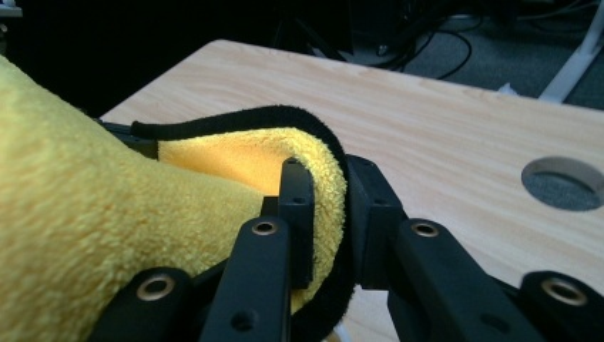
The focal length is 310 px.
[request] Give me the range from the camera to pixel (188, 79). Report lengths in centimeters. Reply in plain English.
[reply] Pixel (188, 79) sits about 48.7 centimeters away.
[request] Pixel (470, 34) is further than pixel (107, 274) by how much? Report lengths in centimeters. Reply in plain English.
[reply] About 142.0 centimeters.
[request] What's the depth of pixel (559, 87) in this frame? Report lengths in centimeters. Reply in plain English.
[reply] About 106.0 centimeters.
